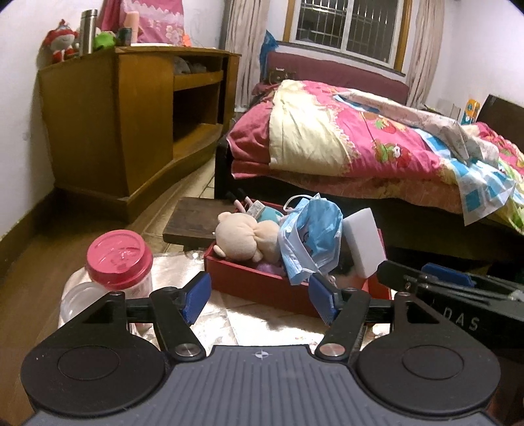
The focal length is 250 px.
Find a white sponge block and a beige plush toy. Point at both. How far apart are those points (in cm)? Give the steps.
White sponge block: pixel (359, 226), depth ≈ 34.4 cm
Beige plush toy: pixel (242, 238), depth ≈ 34.4 cm
Offset in the image plane ≈ 17.2 cm
Depth offset = 34.4 - 34.4 = 0.0 cm
Straight-line distance = √(offset in the image plane² + depth offset²) = √(17.2² + 0.0²) = 17.2 cm
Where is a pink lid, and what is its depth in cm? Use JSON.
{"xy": [119, 256], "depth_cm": 22.8}
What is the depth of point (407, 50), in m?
2.049
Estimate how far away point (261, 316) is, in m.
0.350
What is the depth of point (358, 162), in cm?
51.3
